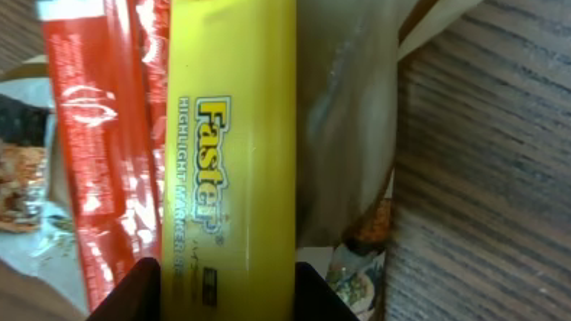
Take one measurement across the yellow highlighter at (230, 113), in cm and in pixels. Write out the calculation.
Real size ≈ 2.2 cm
Opposite edges: (168, 113), (295, 114)
Size in pixels = √((295 − 168)² + (114 − 113)²) = 127 px
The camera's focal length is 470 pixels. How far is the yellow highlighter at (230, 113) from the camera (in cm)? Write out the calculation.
Depth = focal length × real size / size in pixels = 470 × 2.2 / 127 = 8.1 cm
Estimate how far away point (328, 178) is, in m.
0.094
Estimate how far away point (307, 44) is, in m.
0.090
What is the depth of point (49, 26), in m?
0.094
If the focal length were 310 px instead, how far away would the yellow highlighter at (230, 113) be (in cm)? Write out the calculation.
Depth = focal length × real size / size in pixels = 310 × 2.2 / 127 = 5.4 cm
